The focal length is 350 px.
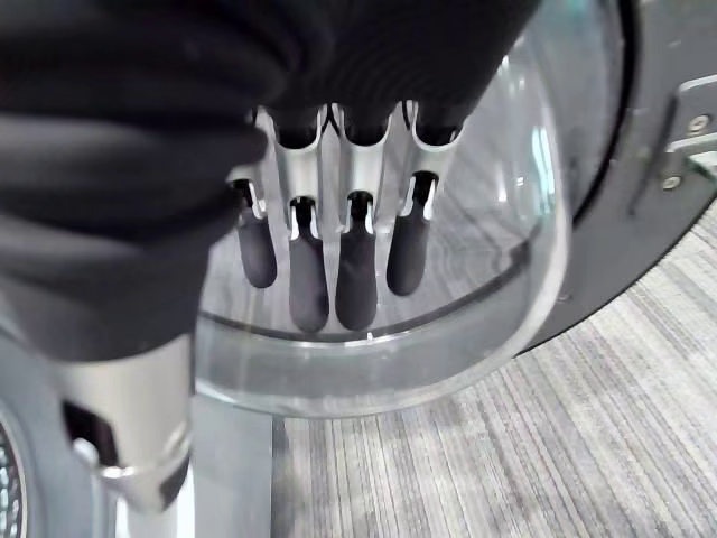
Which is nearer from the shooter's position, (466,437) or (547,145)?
(547,145)

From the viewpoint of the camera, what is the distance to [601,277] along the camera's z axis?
0.802ft

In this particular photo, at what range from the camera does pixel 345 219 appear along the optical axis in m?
0.14

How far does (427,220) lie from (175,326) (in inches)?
4.14

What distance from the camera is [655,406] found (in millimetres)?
436

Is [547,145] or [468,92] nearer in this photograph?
[468,92]

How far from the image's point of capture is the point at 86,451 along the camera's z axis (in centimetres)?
8.1

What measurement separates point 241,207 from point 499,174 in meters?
0.18

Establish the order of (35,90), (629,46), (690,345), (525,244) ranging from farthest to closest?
(690,345)
(525,244)
(629,46)
(35,90)

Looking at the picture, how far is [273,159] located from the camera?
159mm

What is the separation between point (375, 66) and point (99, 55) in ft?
0.15

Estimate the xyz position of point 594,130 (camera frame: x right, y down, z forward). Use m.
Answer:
(0.126, -0.082, 0.182)

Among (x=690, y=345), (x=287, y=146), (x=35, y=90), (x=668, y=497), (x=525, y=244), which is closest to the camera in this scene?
(x=35, y=90)

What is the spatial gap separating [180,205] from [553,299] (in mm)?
218

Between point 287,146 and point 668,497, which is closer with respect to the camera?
point 287,146

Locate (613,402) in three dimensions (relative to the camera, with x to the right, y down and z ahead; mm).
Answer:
(342, 148, 456)

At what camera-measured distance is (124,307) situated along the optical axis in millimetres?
64

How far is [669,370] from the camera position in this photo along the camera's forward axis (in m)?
0.46

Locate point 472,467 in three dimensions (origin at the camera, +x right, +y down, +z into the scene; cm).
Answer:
(16.0, 23.6, 46.3)

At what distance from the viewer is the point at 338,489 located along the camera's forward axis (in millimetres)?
506

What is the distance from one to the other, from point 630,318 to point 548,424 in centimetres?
21.3

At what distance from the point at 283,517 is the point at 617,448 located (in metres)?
0.45

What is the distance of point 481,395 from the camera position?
0.52m
